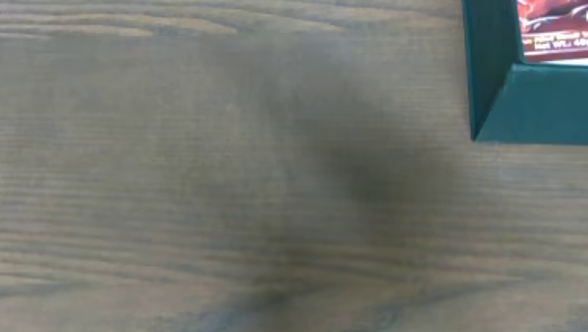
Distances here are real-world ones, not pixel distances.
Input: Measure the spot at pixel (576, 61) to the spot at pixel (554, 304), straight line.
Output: 13.5 centimeters
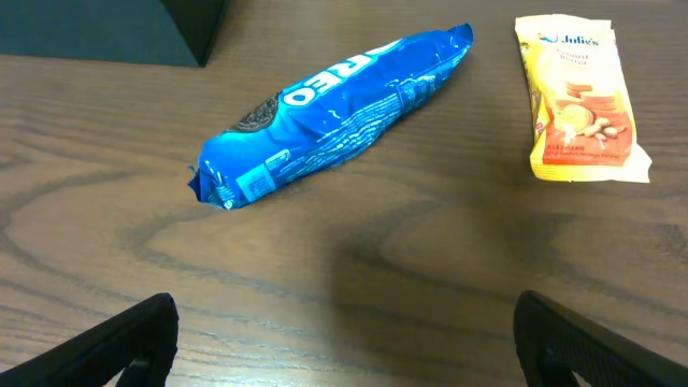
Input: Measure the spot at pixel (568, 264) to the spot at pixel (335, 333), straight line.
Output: 13.2 centimeters
